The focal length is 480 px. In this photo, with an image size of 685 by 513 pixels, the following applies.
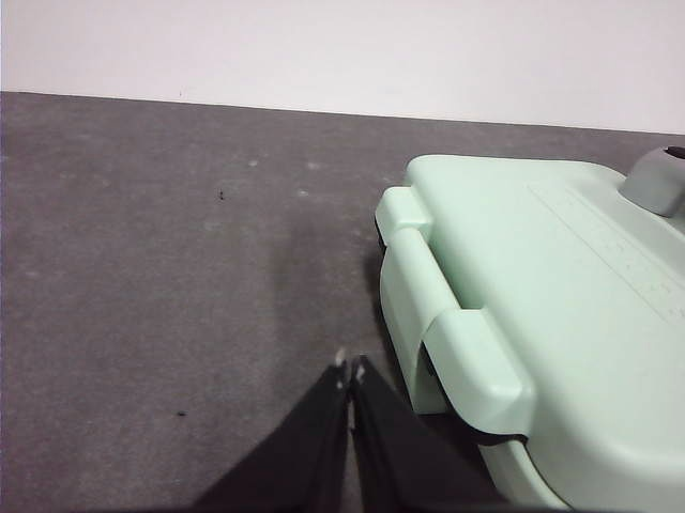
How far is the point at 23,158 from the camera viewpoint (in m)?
0.466

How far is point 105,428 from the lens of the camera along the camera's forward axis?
0.782ft

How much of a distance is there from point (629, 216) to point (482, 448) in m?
0.174

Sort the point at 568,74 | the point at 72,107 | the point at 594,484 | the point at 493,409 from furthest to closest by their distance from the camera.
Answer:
the point at 568,74 > the point at 72,107 > the point at 493,409 > the point at 594,484

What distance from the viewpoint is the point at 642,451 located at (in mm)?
151

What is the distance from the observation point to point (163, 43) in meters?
0.626

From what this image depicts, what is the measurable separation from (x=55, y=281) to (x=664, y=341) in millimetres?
345

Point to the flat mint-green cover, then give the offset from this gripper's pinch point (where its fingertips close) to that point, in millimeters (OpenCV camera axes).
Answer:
(557, 290), offset (92, -15, 96)

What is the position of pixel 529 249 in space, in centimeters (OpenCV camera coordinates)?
(9.0, -0.4, 24.7)

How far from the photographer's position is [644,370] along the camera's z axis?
0.591 feet

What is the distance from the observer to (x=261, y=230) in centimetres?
40.7

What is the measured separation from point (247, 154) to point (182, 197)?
0.400 ft

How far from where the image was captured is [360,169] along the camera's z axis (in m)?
0.538

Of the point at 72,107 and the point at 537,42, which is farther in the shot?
the point at 537,42

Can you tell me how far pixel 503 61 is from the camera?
2.325 feet

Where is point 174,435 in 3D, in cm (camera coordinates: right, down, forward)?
(-8.6, 8.8, 23.9)

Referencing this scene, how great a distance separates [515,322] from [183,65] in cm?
59.8

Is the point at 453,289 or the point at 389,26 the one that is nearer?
the point at 453,289
